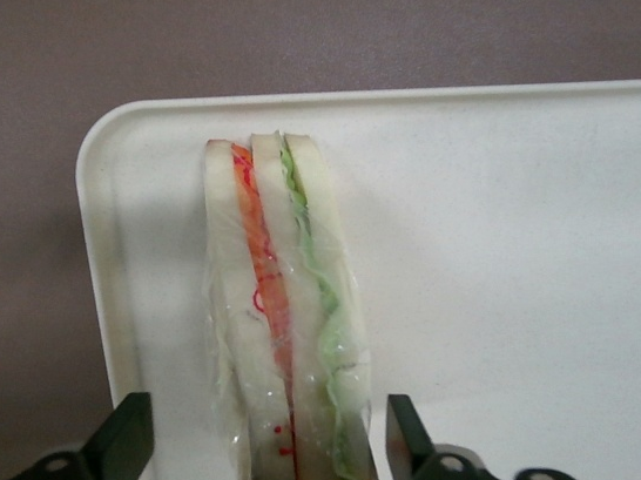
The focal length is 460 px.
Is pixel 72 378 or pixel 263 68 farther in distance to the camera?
pixel 72 378

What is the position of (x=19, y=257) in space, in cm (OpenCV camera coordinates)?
(-14.4, 0.8, 21.2)

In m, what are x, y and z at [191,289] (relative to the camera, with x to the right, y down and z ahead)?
(-0.061, 0.024, 0.214)

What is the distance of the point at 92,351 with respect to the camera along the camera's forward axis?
8.76 inches

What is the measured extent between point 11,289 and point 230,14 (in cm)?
16.5

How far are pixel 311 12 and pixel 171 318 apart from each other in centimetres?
15.3

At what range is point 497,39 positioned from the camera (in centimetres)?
20.5

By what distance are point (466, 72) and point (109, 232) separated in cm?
17.7

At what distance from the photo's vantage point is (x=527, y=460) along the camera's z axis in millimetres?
244

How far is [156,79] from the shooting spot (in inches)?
7.89

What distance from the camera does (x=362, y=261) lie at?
0.713 ft

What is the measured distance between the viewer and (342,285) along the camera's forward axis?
0.481ft

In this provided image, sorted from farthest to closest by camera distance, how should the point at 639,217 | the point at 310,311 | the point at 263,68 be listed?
the point at 639,217 > the point at 263,68 > the point at 310,311

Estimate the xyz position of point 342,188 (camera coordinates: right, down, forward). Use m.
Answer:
(0.010, -0.023, 0.210)

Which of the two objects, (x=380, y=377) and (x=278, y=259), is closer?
(x=278, y=259)

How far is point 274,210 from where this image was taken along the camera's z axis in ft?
0.506

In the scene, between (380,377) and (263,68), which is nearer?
(263,68)

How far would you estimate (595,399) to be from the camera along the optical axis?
0.786 ft

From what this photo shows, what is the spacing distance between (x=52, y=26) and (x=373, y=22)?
0.453 feet

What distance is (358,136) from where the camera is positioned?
0.207 meters

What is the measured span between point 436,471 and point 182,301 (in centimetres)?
14.7

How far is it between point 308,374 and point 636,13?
21.0 cm

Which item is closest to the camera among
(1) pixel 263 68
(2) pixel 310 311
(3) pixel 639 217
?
(2) pixel 310 311
